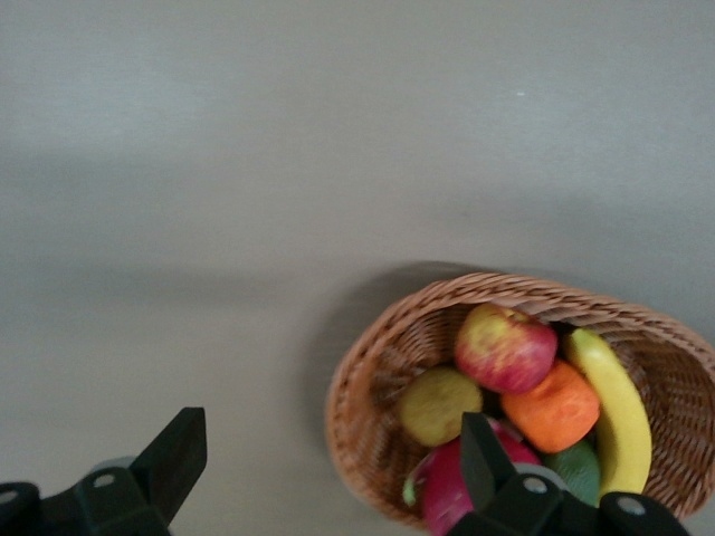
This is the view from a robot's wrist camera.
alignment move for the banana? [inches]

8.9 inches to the right; 3.6 inches down

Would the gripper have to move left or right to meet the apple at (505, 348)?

right

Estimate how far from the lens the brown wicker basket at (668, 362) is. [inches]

roughly 14.3 inches

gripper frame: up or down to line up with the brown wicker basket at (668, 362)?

down

